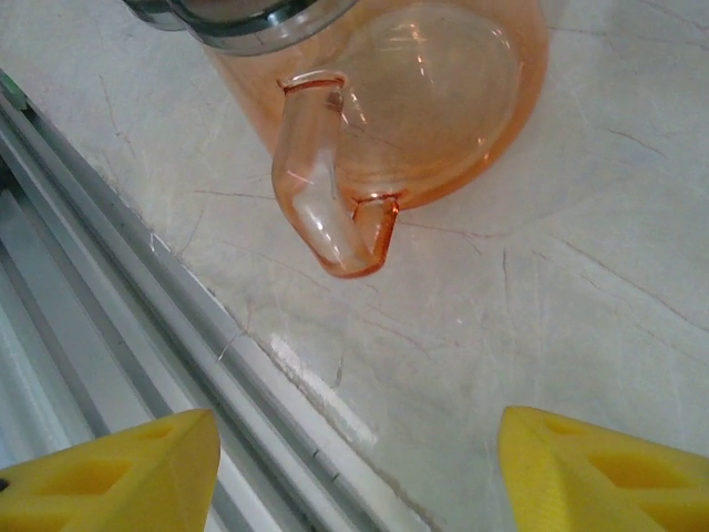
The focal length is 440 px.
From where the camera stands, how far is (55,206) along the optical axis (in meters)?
0.24

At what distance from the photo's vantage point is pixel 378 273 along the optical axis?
0.15 m

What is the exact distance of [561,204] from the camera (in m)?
0.14

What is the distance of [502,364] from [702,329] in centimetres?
5.2

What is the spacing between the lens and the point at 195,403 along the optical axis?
173 mm

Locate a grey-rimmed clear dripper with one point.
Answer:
(227, 20)

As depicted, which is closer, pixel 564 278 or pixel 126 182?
pixel 564 278

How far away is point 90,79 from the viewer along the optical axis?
0.26 metres

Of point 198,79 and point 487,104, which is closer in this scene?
point 487,104

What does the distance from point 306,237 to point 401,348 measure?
0.06 m

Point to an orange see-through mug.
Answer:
(443, 100)

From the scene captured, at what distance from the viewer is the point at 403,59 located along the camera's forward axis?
169 mm

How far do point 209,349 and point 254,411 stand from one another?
0.108 feet

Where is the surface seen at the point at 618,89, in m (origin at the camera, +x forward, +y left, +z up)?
(0.138, -0.086, 0.057)

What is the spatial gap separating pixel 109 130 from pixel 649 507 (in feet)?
0.90

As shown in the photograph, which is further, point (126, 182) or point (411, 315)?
point (126, 182)

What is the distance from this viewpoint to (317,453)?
0.487 ft

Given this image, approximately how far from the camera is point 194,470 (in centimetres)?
8.1

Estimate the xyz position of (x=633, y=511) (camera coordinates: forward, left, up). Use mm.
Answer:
(55, -36, -31)
